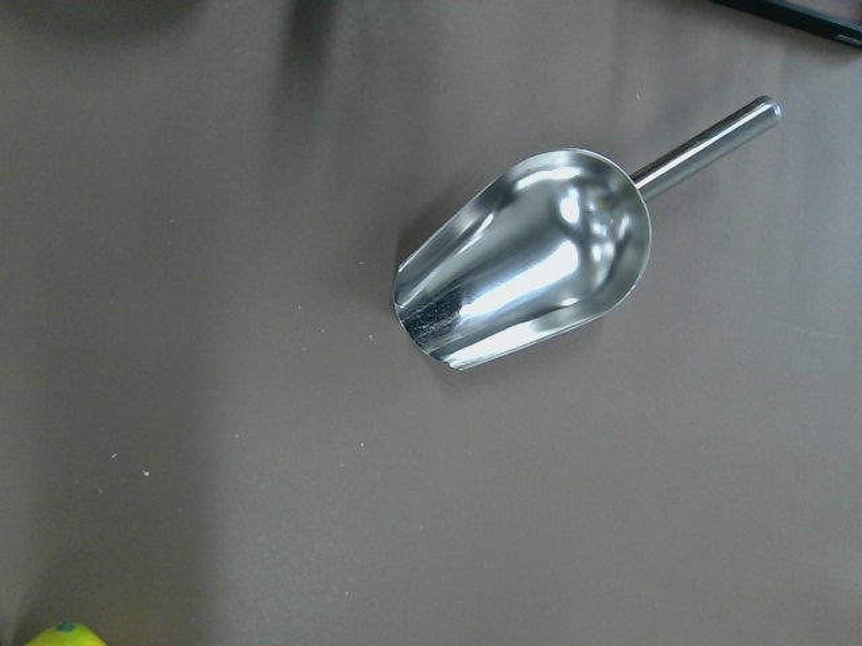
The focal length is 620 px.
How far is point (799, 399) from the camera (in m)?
0.42
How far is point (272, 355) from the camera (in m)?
0.35
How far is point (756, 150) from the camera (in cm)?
41.2
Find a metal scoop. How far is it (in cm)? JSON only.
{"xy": [546, 249], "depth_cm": 35.7}
